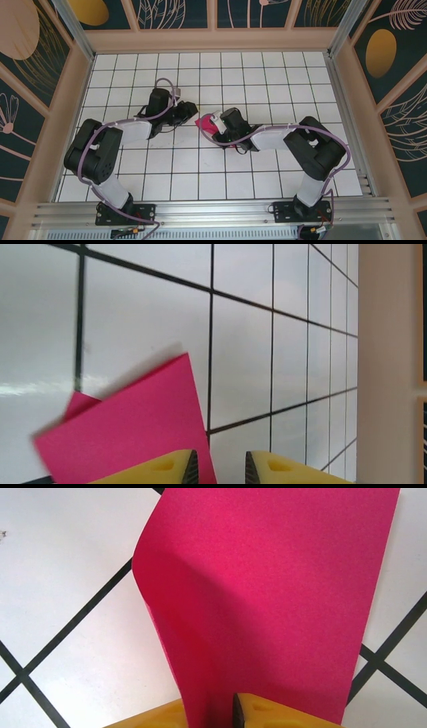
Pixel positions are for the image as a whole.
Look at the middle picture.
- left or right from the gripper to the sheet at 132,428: Left
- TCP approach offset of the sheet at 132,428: 61mm
